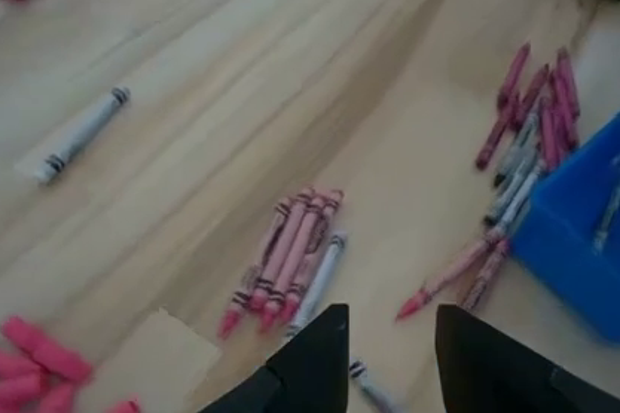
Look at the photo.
Operator: Suppose the picture is drawn on a screen starting at its top row. Which shows up first, the pink crayon at (281, 250) or the grey crayon at (57, 161)?
Robot: the grey crayon
Operator: Suppose the frame were flipped horizontally; would the red crayon at (335, 196) then be rightward of the grey crayon at (57, 161)?
Robot: no
Operator: If the grey crayon at (57, 161) slid a bit rightward in the camera's view, would the room between it and the gripper become smaller or larger?
Robot: smaller
Operator: Suppose the image is a map with north at the top. Is the pink crayon at (281, 250) north of the grey crayon at (57, 161)?
Robot: no
